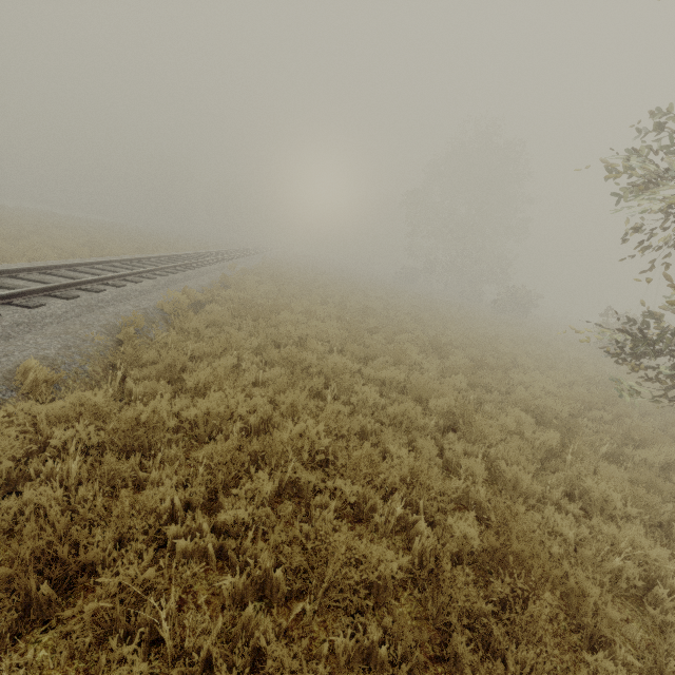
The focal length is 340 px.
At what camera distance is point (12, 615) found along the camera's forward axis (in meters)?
2.22

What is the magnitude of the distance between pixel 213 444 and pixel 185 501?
36.9 inches

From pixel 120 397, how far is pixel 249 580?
13.0ft

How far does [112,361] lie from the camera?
5.95 metres

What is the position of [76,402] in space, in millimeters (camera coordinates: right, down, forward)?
(-3227, 802, 4172)

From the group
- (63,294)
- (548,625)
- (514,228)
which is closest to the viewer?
(548,625)

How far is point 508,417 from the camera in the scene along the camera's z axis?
664 cm

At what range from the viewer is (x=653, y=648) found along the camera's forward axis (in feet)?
10.7

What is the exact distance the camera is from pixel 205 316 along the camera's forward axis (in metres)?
9.23

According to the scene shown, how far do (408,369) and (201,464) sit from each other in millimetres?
6717

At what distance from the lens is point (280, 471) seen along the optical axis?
418 centimetres

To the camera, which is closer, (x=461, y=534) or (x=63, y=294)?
(x=461, y=534)

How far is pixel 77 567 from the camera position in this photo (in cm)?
252

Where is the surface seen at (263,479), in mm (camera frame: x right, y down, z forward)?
(-834, 1591, 3785)

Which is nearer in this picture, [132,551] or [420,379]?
[132,551]

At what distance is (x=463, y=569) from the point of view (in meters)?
3.50

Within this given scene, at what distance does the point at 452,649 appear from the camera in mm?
2697

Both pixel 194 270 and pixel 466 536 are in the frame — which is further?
pixel 194 270

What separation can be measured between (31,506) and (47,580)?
68 cm

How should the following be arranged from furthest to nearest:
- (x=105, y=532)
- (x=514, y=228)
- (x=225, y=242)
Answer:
(x=225, y=242), (x=514, y=228), (x=105, y=532)

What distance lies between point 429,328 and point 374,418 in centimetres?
1091

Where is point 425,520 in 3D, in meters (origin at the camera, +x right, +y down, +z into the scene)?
(1.08, 2.25, 4.16)
